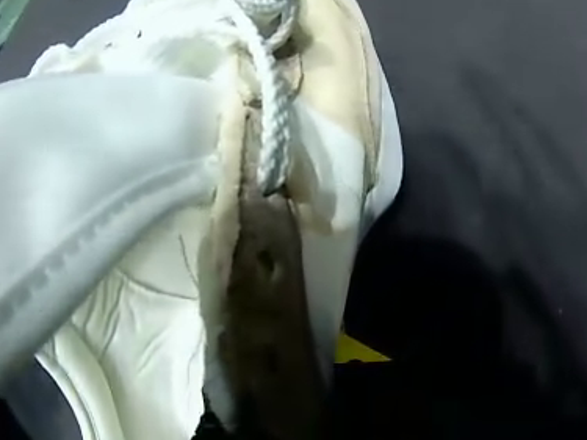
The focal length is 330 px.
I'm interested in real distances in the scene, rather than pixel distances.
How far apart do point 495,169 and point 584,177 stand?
54 mm

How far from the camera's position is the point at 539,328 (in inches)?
4.78

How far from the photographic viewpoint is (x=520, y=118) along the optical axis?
13.6 cm

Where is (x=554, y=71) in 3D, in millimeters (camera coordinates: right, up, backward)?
(147, 83, -130)

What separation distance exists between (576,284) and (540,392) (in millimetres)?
58

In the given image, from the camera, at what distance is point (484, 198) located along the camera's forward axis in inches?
5.51

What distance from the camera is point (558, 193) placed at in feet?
0.412

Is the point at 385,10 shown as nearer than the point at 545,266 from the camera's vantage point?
No

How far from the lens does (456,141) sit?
148 millimetres

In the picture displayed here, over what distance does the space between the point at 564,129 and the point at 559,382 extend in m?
0.133

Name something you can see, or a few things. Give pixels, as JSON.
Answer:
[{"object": "shoe", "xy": [88, 193]}]

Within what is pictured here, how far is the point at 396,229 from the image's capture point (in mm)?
153

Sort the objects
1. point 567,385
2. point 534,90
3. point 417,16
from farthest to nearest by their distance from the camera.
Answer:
point 417,16, point 534,90, point 567,385

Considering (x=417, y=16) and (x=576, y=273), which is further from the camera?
(x=417, y=16)

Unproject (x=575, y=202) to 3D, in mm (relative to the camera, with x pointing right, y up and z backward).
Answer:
(140, 7, -121)

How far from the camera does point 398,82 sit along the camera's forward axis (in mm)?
162

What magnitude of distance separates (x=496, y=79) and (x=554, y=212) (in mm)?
77

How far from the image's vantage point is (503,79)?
0.141 meters
